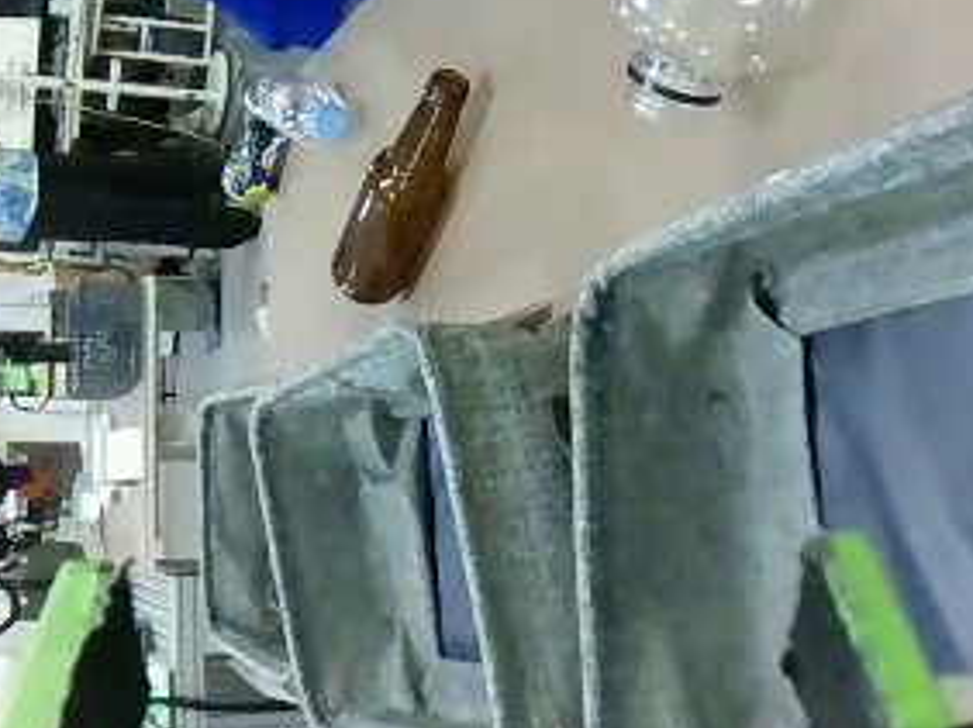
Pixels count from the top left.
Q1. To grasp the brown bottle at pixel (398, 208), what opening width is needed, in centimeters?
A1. The width of the brown bottle at pixel (398, 208) is 5.5 cm.

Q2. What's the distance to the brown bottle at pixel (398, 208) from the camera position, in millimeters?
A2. Relative to the camera, the brown bottle at pixel (398, 208) sits at a depth of 813 mm.

